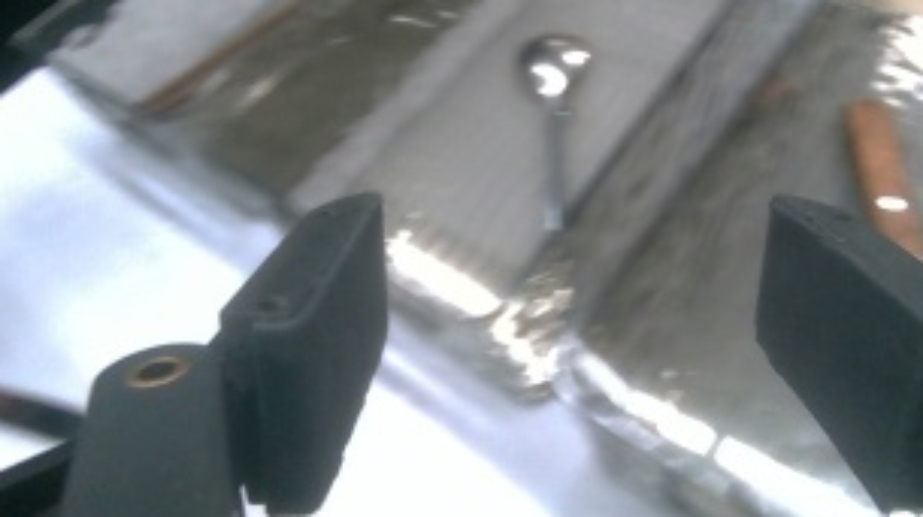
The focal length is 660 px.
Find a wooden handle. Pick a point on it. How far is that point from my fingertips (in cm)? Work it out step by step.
Where the fingertips would meet: at (565, 232), depth ~ 11.2 cm
Wooden handle: at (870, 116), depth ~ 27.0 cm
Ahead = object depth - fingertip depth = 27.0 - 11.2 = 15.8 cm
Right of the fingertips ~ 13.8 cm
Down from the fingertips ~ -3.8 cm
Distance = sqrt(ahead**2 + right**2 + down**2) = sqrt(15.8**2 + 13.8**2 + (-3.8)**2) = 21.3 cm
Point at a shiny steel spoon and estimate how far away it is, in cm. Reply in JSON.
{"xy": [555, 55], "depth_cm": 34.8}
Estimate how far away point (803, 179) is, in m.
0.273
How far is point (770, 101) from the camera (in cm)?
22.9
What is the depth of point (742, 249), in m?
0.259
